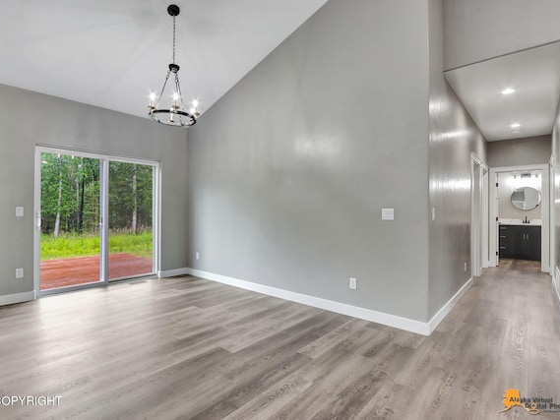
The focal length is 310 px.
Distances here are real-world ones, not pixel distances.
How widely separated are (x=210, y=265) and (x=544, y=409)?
14.6ft

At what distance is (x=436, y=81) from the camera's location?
10.9ft

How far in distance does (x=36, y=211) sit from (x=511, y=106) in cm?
684

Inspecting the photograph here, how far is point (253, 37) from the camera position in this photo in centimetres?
416

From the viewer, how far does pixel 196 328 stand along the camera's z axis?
320 centimetres

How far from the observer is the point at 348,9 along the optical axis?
3.66m

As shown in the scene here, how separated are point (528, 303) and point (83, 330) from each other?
5.35m

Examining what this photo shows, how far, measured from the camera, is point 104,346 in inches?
107

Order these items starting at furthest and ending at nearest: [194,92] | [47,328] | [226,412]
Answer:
[194,92]
[47,328]
[226,412]

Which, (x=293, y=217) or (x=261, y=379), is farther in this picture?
(x=293, y=217)

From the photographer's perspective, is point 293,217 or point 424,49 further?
point 293,217

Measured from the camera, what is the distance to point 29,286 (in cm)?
406

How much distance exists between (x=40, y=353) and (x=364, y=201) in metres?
3.38

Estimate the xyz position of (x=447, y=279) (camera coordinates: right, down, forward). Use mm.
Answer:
(1978, 828, 3808)

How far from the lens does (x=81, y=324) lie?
3240 mm

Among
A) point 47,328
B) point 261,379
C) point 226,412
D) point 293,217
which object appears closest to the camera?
point 226,412

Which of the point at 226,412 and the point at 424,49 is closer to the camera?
the point at 226,412

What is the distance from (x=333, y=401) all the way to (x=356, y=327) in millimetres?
1381

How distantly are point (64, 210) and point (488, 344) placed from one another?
5.43 metres

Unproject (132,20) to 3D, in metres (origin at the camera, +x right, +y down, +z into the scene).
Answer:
(-1.67, -2.14, 3.47)

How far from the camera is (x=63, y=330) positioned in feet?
10.0

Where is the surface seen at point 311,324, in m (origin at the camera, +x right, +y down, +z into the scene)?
(0.33, 1.23, 3.39)

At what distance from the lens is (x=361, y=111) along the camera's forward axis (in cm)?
357
